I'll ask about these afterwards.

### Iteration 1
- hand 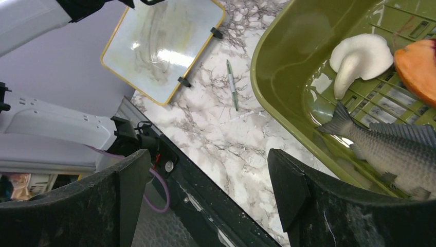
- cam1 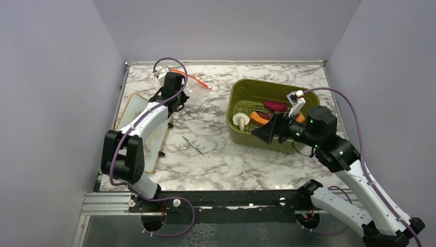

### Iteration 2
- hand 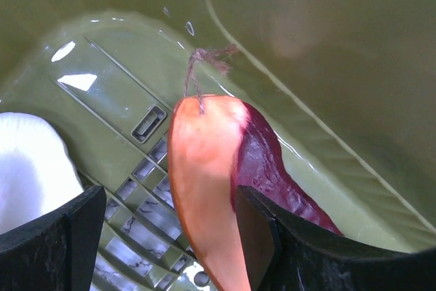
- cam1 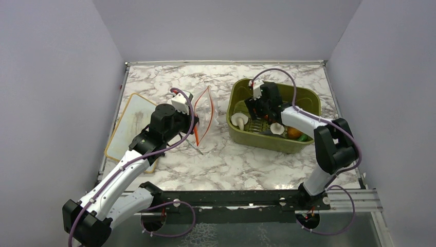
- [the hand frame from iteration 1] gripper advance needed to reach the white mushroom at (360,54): 0.19 m
